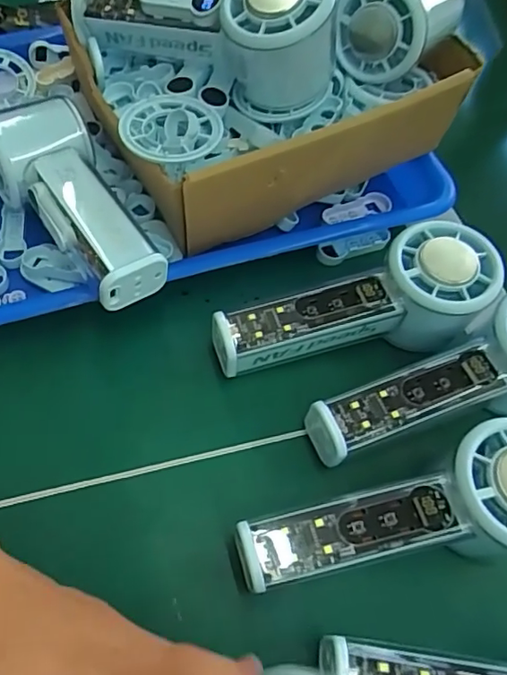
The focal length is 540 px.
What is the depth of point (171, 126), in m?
0.300
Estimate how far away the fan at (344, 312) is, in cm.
29.3
